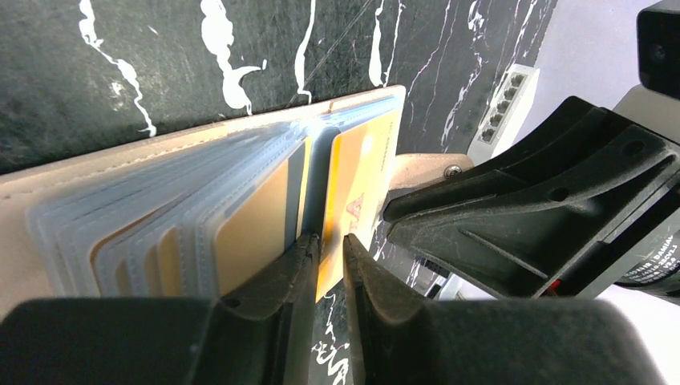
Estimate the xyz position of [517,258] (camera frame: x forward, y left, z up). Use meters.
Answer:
(0.173, -0.092, -0.031)

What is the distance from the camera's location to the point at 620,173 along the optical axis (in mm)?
141

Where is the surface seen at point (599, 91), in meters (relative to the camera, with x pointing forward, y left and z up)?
(0.406, -0.315, 0.124)

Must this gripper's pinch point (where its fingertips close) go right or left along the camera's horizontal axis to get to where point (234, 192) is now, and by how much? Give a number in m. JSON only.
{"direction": "left", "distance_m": 0.027}

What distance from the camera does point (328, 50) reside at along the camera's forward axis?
0.377 ft

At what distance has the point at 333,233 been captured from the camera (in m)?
0.152

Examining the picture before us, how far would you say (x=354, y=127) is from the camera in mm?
135

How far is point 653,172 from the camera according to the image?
14.0 centimetres

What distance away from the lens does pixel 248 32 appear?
0.088 meters

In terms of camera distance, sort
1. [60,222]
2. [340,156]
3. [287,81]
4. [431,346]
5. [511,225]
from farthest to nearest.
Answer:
[511,225]
[340,156]
[287,81]
[60,222]
[431,346]

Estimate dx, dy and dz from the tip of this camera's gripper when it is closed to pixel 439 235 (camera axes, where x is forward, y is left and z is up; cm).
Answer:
(2.9, -5.7, -0.3)

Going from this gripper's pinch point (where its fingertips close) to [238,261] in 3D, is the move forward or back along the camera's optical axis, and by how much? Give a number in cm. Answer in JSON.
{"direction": "back", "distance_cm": 3.9}

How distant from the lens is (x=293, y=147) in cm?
11.5

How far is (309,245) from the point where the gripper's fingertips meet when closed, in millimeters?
28

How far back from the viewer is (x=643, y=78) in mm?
175

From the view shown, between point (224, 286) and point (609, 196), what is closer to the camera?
point (224, 286)

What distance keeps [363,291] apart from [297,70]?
6.9 cm

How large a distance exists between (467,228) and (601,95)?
0.367 metres

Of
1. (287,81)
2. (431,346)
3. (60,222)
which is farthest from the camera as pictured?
(287,81)

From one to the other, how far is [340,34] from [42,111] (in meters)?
0.087

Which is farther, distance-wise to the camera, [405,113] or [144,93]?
[405,113]

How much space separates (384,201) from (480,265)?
6.3cm

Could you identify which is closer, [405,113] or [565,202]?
[565,202]

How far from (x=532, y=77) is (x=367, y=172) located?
0.828ft

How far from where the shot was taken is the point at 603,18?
372mm

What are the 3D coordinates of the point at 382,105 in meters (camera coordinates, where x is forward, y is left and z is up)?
(0.154, -0.022, 0.040)

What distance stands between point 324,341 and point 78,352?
216 millimetres
